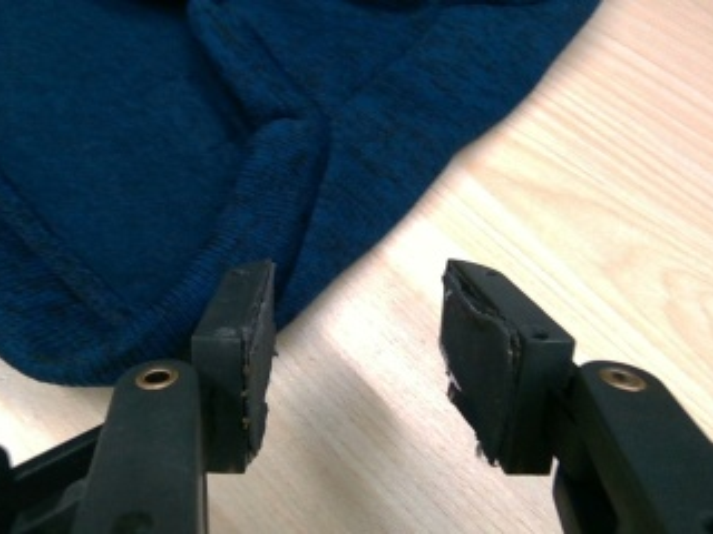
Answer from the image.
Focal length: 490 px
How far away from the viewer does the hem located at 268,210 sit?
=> About 13.2 cm from the camera.
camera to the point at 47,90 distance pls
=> The camera is 15.1 cm from the point at 47,90.
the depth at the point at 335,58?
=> I'd say 17.6 cm.
